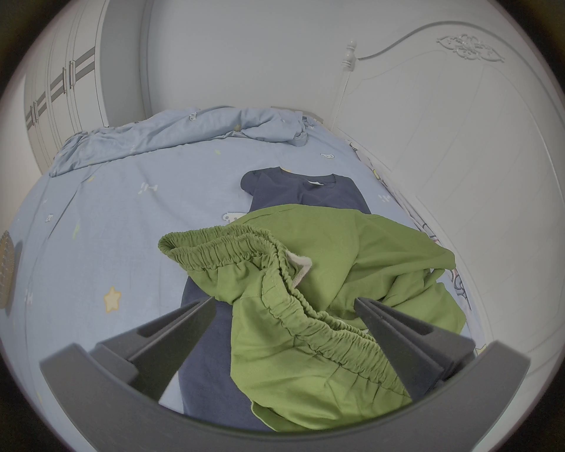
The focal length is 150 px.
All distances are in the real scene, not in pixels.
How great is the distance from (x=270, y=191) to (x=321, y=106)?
4.631 ft

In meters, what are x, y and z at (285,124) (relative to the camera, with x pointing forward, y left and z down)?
(0.509, -0.016, -0.379)

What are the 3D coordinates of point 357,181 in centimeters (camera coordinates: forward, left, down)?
(41.8, -22.6, -13.3)

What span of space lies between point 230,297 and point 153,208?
0.768 ft

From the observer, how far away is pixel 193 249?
5.19 inches

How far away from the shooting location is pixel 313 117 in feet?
3.691

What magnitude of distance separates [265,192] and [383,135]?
1.772ft

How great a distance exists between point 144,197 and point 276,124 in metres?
0.485

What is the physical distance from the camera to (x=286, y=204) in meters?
0.231

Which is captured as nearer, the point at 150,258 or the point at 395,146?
the point at 150,258

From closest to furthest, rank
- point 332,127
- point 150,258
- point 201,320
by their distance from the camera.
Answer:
1. point 201,320
2. point 150,258
3. point 332,127

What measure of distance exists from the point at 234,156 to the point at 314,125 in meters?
0.604

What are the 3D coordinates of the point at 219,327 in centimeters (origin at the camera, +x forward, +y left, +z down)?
(14.0, 6.8, 11.1)

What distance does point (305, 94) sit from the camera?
1099 millimetres

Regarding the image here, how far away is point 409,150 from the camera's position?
0.364 metres

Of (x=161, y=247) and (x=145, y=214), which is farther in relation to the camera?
(x=145, y=214)

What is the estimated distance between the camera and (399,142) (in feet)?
1.304

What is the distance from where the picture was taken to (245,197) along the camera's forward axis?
28.9 cm

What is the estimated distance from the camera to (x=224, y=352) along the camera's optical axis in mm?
125

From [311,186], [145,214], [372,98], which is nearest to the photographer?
[145,214]

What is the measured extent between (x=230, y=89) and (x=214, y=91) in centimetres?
13.3

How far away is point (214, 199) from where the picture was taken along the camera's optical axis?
272 mm

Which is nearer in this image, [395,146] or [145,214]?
[145,214]
